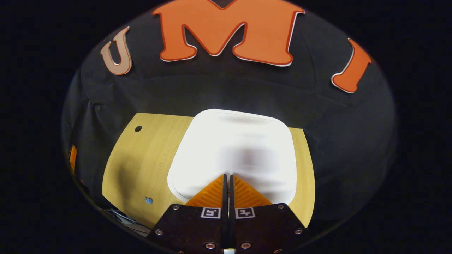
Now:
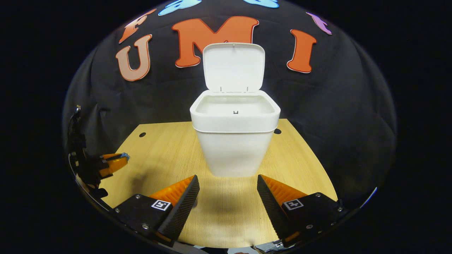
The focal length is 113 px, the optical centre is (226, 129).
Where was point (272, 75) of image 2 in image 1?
[305, 85]
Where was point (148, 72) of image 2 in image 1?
[131, 66]
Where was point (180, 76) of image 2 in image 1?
[172, 71]
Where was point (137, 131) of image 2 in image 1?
[133, 123]
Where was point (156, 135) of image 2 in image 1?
[152, 131]
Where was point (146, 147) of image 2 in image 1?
[142, 149]
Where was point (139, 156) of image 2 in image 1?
[136, 158]
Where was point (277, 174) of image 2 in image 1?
hidden
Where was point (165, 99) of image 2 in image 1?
[158, 95]
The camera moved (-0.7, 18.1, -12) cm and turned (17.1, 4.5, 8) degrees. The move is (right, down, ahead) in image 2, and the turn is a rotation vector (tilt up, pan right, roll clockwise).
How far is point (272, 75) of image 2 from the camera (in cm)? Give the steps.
Same point in image 1: (305, 85)
Lens distortion: too large to triangulate
Estimated depth ≈ 42.6 cm
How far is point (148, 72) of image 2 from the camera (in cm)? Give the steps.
Same point in image 1: (131, 66)
Lens distortion: too large to triangulate
Estimated depth ≈ 37.6 cm
